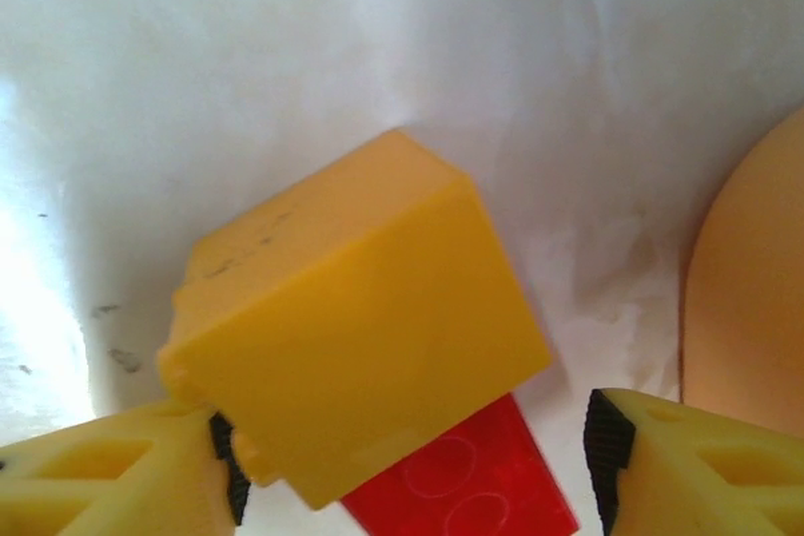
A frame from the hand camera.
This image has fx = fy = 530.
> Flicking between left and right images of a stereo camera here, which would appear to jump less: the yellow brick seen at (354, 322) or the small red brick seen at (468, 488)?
the small red brick
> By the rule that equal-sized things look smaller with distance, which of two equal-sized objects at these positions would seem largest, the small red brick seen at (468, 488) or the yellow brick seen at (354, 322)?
the yellow brick
